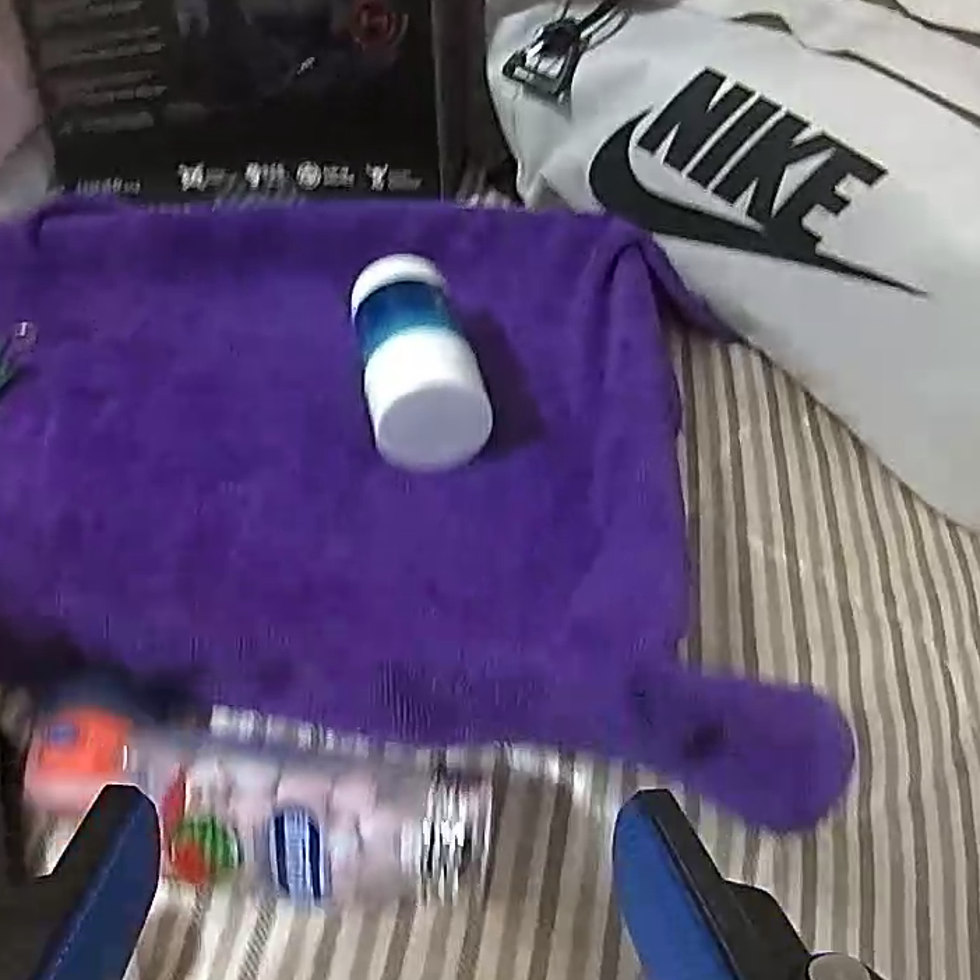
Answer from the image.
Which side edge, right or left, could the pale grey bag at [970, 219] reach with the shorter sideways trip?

Right.

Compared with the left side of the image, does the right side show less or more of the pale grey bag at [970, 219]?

More.

